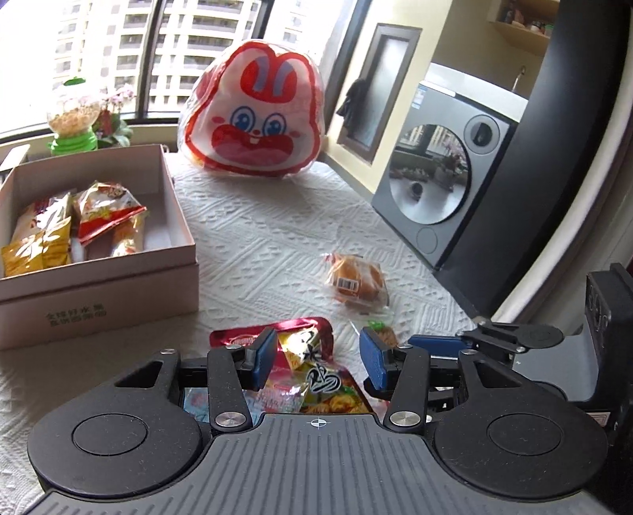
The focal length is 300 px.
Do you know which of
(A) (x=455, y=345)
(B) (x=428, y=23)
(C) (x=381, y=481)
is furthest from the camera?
(B) (x=428, y=23)

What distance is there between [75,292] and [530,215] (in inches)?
51.60

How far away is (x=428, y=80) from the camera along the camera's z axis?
1307 millimetres

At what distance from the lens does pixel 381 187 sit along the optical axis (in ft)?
5.53

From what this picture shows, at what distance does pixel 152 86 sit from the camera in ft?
4.76

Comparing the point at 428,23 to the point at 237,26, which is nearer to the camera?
the point at 428,23

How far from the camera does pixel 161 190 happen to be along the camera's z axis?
30.8 cm

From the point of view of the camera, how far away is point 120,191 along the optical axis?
0.24 m

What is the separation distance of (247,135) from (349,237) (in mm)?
204

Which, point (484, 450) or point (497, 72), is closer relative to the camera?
point (484, 450)

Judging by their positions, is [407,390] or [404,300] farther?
[404,300]

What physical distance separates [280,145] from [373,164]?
4.938 ft

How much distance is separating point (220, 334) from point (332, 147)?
2133 millimetres

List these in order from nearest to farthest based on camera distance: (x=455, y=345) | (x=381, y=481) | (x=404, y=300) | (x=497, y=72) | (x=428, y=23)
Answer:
(x=381, y=481) → (x=455, y=345) → (x=404, y=300) → (x=428, y=23) → (x=497, y=72)

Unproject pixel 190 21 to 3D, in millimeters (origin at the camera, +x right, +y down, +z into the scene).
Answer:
(-790, -1497, 1265)

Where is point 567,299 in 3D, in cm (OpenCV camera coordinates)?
(109.5, 16.7, 94.7)

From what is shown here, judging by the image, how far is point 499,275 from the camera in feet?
3.62

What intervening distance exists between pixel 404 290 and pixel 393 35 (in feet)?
6.27

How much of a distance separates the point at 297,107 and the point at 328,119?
1.93 meters

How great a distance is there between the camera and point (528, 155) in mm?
911

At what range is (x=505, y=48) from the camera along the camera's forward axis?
1.25m

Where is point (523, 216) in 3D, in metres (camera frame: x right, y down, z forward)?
(0.835, -0.180, 0.980)

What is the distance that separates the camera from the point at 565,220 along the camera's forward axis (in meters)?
0.84
